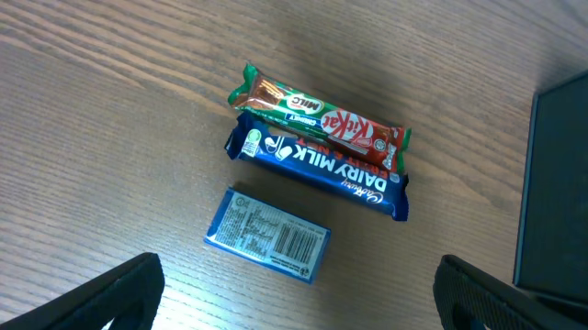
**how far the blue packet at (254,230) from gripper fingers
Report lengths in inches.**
4 in

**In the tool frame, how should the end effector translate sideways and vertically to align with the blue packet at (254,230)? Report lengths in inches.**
left 1 in, down 2 in

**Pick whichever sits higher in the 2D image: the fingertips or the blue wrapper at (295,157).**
the blue wrapper at (295,157)

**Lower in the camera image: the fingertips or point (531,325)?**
point (531,325)

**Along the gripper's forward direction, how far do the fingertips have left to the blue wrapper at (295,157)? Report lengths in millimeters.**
125 mm

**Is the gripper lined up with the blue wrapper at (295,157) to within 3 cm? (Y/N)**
Y

